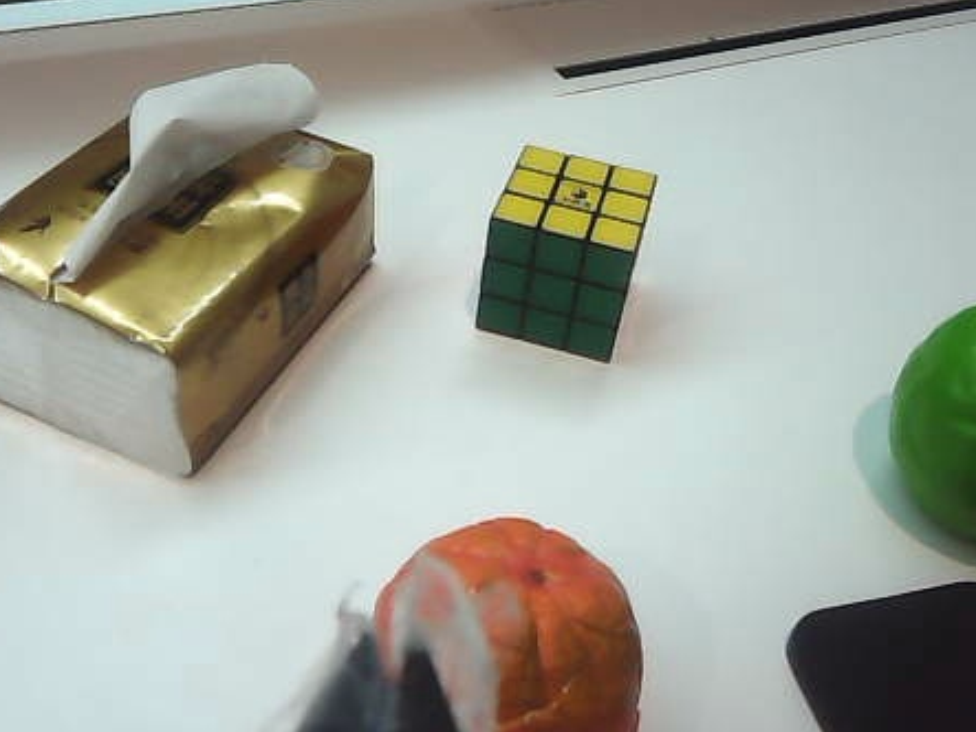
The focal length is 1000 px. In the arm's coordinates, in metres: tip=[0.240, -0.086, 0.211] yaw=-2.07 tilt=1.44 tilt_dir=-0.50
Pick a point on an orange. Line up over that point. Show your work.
Orange: at (569, 655)
Going straight down, the gripper lands: below the image
Gap right in the image ≈ 0.034 m
Gap up in the image ≈ 0.081 m
Image right, in the arm's axes = (cos(yaw), sin(yaw)) = (cos(-2.07), sin(-2.07)) = (-0.479, -0.878)
Image up, in the arm's axes = (-sin(yaw), cos(yaw)) = (0.878, -0.479)
Move = gap right × image right + gap up × image up = 0.034 × (-0.479, -0.878) + 0.081 × (0.878, -0.479) = (0.055, -0.069) m
Target = tip + move = (0.240, -0.086) + (0.055, -0.069) = (0.295, -0.155) m
Length of the move = √(0.055² + (-0.069)²) = 0.088 m
Lined up before moving (within 0.02 m)? 0.088 ≥ 0.02, so no
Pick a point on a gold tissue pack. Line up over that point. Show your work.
Gold tissue pack: at (144, 358)
Going straight down, the gripper lands: below the image
Gap right in the image ≈ -0.091 m
Gap up in the image ≈ 0.180 m
Image right, in the arm's axes = (cos(yaw), sin(yaw)) = (cos(-2.07), sin(-2.07)) = (-0.479, -0.878)
Image up, in the arm's axes = (-sin(yaw), cos(yaw)) = (0.878, -0.479)
Move = gap right × image right + gap up × image up = -0.091 × (-0.479, -0.878) + 0.180 × (0.878, -0.479) = (0.202, -0.006) m
Target = tip + move = (0.240, -0.086) + (0.202, -0.006) = (0.442, -0.092) m
Length of the move = √(0.202² + (-0.006)²) = 0.202 m
Lined up before moving (within 0.02 m)? 0.202 ≥ 0.02, so no
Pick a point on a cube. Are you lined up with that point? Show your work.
Cube: at (569, 214)
Going straight down, the gripper lands: below the image
Gap right in the image ≈ 0.045 m
Gap up in the image ≈ 0.268 m
Image right, in the arm's axes = (cos(yaw), sin(yaw)) = (cos(-2.07), sin(-2.07)) = (-0.479, -0.878)
Image up, in the arm's axes = (-sin(yaw), cos(yaw)) = (0.878, -0.479)
Move = gap right × image right + gap up × image up = 0.045 × (-0.479, -0.878) + 0.268 × (0.878, -0.479) = (0.214, -0.168) m
Target = tip + move = (0.240, -0.086) + (0.214, -0.168) = (0.454, -0.254) m
Length of the move = √(0.214² + (-0.168)²) = 0.272 m
Lined up (within 0.02 m)? 0.272 ≥ 0.02, so no
